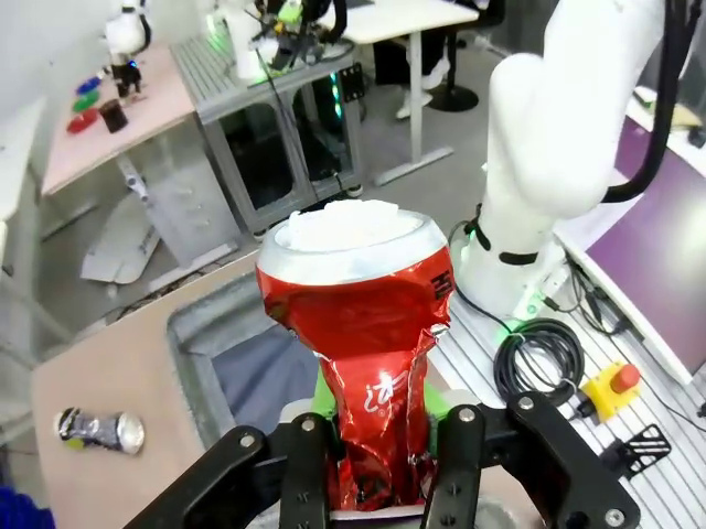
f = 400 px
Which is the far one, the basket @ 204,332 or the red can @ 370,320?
The basket.

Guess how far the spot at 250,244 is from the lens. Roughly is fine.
1.8 m.

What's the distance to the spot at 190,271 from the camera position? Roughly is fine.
1.7 m.

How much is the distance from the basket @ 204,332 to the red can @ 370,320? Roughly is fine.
0.5 m.

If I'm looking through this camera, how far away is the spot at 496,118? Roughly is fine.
0.4 m.

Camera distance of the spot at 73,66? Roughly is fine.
2.0 m.

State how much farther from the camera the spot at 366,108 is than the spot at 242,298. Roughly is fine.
1.9 m.

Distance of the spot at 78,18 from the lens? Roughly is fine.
1.8 m.

